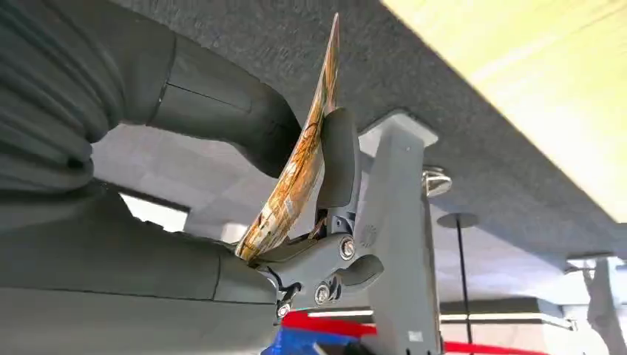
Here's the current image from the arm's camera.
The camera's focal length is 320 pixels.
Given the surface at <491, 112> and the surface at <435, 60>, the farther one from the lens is the surface at <491, 112>.
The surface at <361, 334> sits 46.6 in from the camera.
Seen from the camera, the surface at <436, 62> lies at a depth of 47.4 in.
